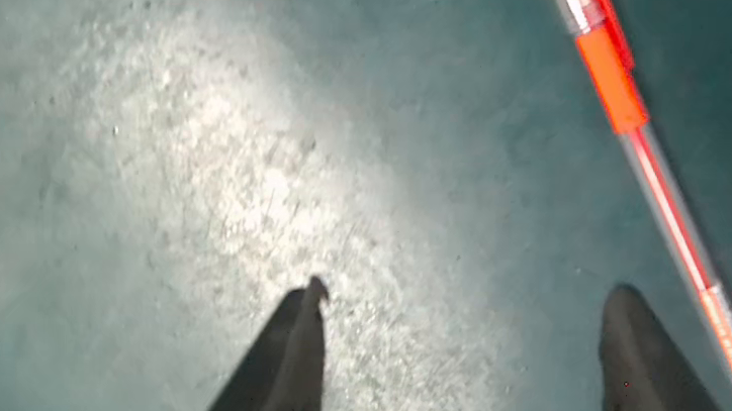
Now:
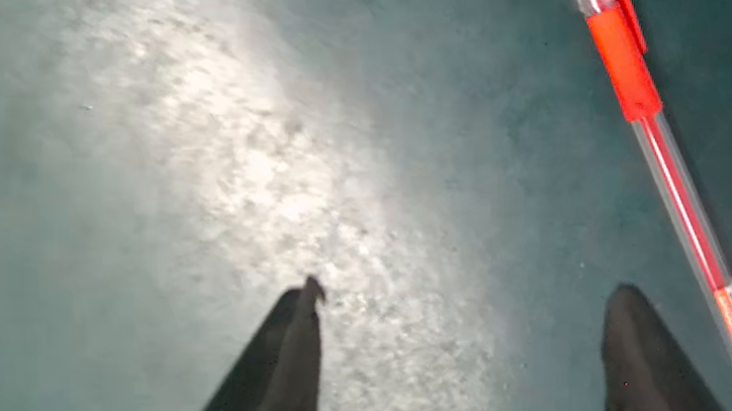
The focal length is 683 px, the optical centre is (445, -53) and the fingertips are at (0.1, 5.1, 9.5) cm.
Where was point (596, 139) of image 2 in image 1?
[588, 151]
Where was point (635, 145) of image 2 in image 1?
[624, 156]
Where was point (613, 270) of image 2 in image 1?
[607, 274]
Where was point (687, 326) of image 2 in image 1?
[679, 326]
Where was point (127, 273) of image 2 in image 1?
[153, 287]
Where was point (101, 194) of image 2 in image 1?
[129, 212]
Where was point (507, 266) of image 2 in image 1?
[507, 273]
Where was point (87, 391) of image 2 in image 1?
[114, 401]
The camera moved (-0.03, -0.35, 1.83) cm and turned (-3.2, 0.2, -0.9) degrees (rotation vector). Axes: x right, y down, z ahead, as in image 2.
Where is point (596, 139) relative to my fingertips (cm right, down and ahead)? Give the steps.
Same point in image 1: (588, 151)
Lens distortion: small
Without the rotation = (588, 151) rotated by (3.2, -0.2, 0.9) degrees = (581, 112)
Disparity in y = 112 - 139 = -27 px
Pixels from centre = 112 - (-53) = 165 px
Depth = (focal length · move down - pixels from centre · move ahead) / disparity = (683 · (-0.35) - 165 · 1.83) / (-27) = (-239.05 - 301.95) / (-27) = -541 / (-27) = 20.0 cm
Right of the camera ≈ 4.4 cm
Down from the camera ≈ 5.3 cm
From the fingertips = (right, down, depth) - fingertips = (4.4, 5.3, 20.0) - (0.1, 5.1, 9.5) = (4.3, 0.2, 10.5) cm
Between the fingers? no
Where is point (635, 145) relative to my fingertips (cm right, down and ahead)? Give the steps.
Same point in image 1: (624, 156)
Lens distortion: small
Without the rotation = (624, 156) rotated by (3.2, -0.2, 0.9) degrees = (616, 117)
Disparity in y = 117 - 145 = -28 px
Pixels from centre = 117 - (-53) = 170 px
Depth = (focal length · move down - pixels from centre · move ahead) / disparity = (683 · (-0.35) - 170 · 1.83) / (-28) = (-239.05 - 311.1) / (-28) = -550.15 / (-28) = 19.6 cm
Right of the camera ≈ 5.5 cm
Down from the camera ≈ 5.3 cm
From the fingertips = (right, down, depth) - fingertips = (5.5, 5.3, 19.6) - (0.1, 5.1, 9.5) = (5.4, 0.2, 10.1) cm
Between the fingers? no
